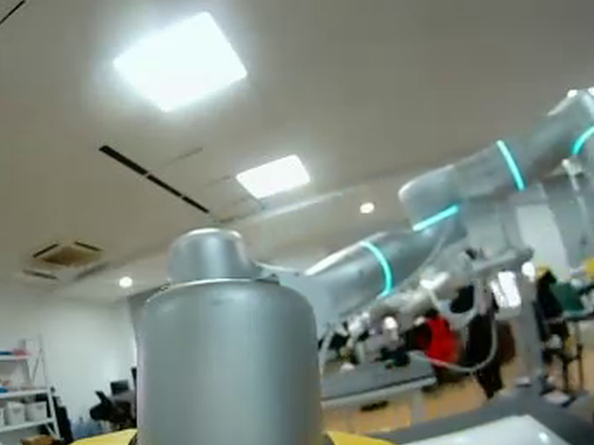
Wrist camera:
In this photo, of point (16,83) and the probe seen at (227,423), the more distant one is point (16,83).
Point (368,12) lies at roughly 1.93 meters from the camera.
Point (0,135) sits 1.79 meters from the camera.
The offset in depth of point (345,220) relative to point (187,208) is 1.30 meters.
Subtracting the depth of point (163,433) from that of point (146,123) gives 2.27 meters.
The direct distance between the probe seen at (227,423) and point (146,123) works out to 2.60 meters.
